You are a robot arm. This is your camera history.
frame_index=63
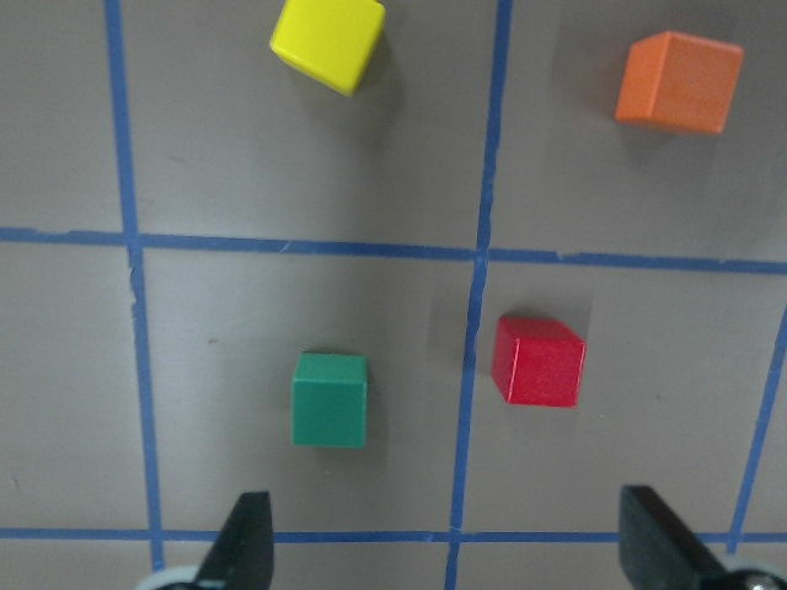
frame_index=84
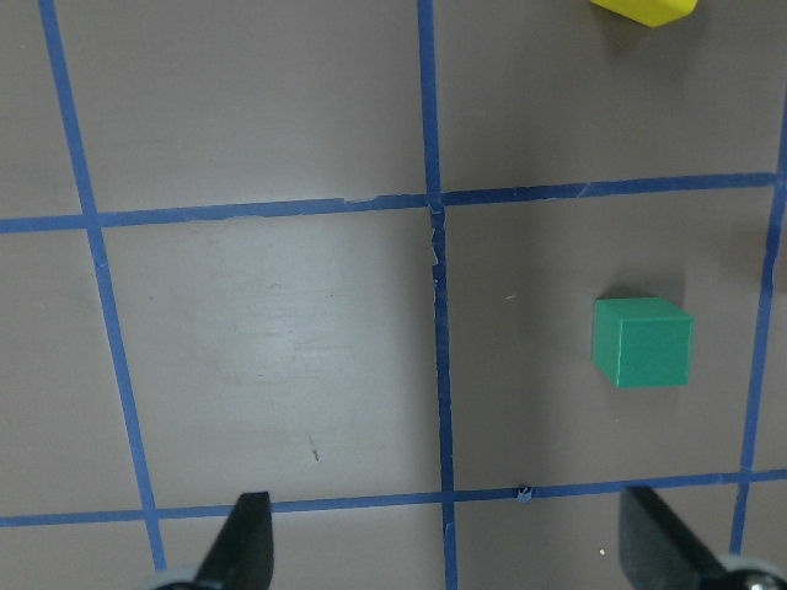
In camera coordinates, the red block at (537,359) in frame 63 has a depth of 41.4cm.
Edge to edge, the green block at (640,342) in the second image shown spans 6.5cm.
